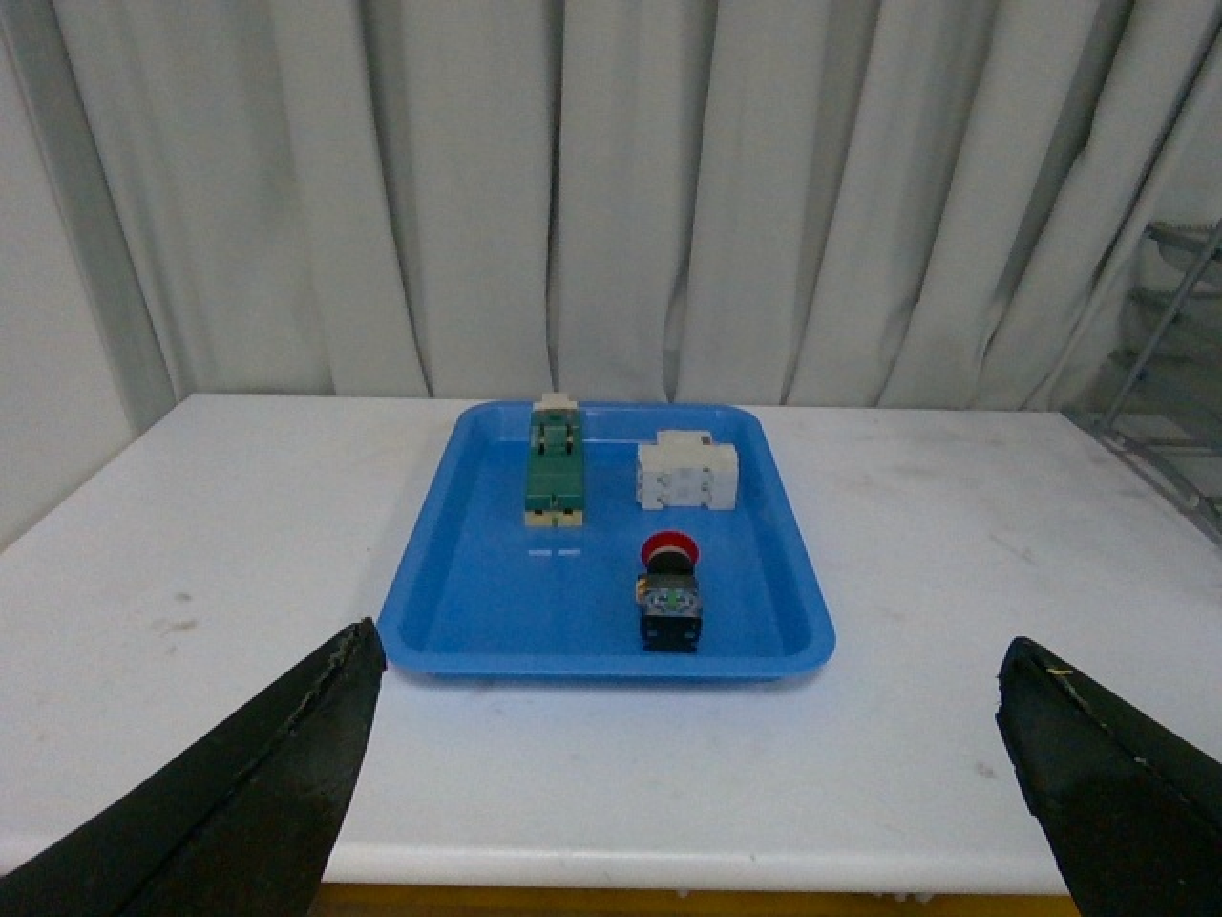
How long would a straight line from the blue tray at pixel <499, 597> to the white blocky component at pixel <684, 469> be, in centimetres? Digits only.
17.0
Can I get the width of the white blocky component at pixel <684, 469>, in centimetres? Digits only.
7.5
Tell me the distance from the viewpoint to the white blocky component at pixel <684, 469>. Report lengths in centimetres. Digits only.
57.4
